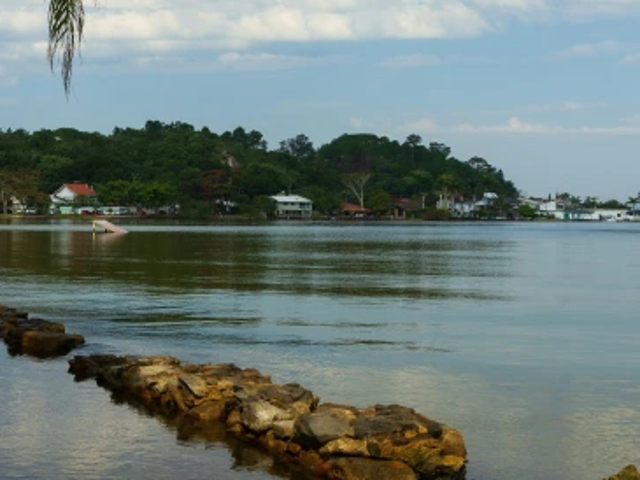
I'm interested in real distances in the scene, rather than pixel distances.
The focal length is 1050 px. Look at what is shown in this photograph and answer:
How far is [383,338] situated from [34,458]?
13.1m

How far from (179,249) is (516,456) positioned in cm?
5291

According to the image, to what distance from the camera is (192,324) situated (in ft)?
82.3

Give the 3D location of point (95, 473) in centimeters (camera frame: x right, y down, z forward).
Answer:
(-231, 242, 1078)

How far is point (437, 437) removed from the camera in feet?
38.7

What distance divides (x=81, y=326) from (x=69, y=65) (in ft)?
51.4

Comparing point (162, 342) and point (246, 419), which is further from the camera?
point (162, 342)

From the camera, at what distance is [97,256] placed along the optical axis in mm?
55102

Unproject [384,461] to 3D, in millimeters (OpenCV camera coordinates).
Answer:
(642, 2269, 11101)

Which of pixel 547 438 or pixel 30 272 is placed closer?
pixel 547 438

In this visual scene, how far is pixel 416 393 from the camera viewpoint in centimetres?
1683

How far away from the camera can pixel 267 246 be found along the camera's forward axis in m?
73.1

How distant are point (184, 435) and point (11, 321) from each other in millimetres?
10000

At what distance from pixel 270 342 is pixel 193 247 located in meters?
45.6

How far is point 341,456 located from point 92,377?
262 inches

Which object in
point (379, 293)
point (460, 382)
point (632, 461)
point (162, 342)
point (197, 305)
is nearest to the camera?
point (632, 461)

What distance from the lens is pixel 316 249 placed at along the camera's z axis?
6915 centimetres

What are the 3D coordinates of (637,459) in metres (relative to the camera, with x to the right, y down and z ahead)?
(3.66, 2.55, 13.00)

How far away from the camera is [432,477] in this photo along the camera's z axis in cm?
1135

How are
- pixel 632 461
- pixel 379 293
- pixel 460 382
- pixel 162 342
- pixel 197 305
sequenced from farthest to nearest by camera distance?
pixel 379 293
pixel 197 305
pixel 162 342
pixel 460 382
pixel 632 461

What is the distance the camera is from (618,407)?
16.5m

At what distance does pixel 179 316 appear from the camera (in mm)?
26931
